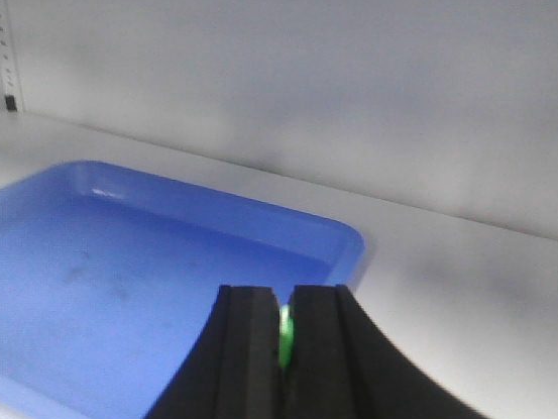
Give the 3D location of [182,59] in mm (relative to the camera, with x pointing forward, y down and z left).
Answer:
(597, -182, 117)

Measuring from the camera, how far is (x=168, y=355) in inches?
12.63

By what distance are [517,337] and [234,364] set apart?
336 mm

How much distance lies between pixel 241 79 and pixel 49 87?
0.317 metres

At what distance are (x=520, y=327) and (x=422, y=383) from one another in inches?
13.31

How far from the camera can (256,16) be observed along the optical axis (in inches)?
21.02

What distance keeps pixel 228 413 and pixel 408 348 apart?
0.296 meters

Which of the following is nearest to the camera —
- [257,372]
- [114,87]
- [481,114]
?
[257,372]

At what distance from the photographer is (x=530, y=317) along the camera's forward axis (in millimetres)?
379

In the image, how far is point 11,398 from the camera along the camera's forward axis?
0.256 m

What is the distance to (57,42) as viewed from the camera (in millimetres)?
672

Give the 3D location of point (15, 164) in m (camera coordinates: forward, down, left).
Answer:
(0.583, -0.053, 0.307)

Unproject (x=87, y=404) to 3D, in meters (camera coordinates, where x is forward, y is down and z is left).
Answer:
(0.286, 0.110, 0.108)

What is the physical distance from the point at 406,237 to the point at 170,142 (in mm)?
342

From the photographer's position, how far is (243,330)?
0.089 metres

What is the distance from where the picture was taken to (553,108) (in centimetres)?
44.7

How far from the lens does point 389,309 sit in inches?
14.90

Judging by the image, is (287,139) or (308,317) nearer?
(308,317)

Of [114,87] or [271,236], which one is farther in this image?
[114,87]

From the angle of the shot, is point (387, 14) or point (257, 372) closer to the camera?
point (257, 372)

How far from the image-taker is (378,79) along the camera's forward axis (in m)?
0.505

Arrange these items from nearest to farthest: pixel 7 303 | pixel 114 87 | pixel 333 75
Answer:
pixel 7 303, pixel 333 75, pixel 114 87

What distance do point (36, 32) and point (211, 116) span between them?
28.9 centimetres
